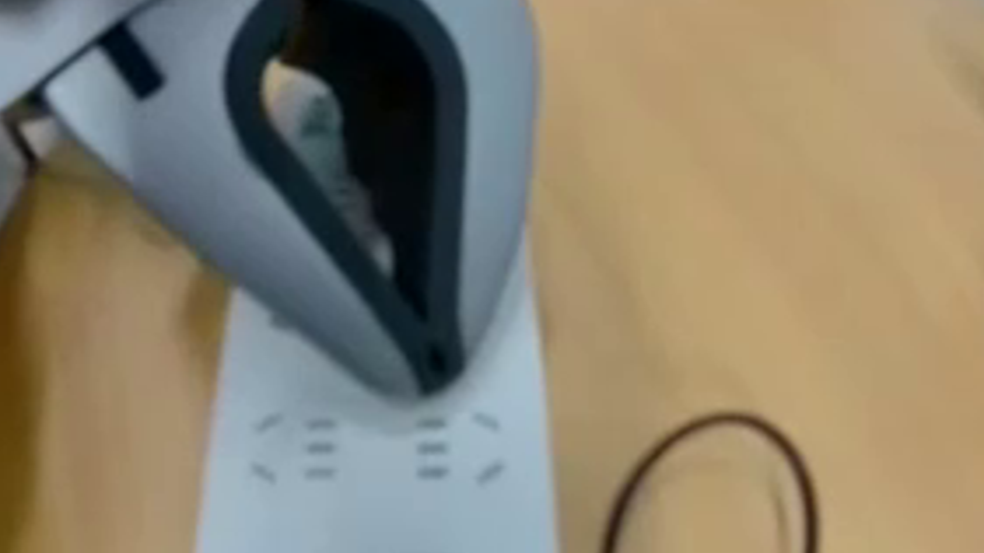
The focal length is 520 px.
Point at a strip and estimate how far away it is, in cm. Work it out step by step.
Position in the image: (348, 463)
Edge pixels: (213, 442), (544, 416)
Apparent span = sqrt((544 - 213)^2 + (442 - 416)^2) = 332 px
Actual span: about 9.1 cm
Depth = focal length * actual span / apparent span = 520 * 9.1 / 332 = 14.3 cm
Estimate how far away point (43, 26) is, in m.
0.082
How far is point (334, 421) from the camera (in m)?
0.140
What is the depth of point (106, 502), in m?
0.154
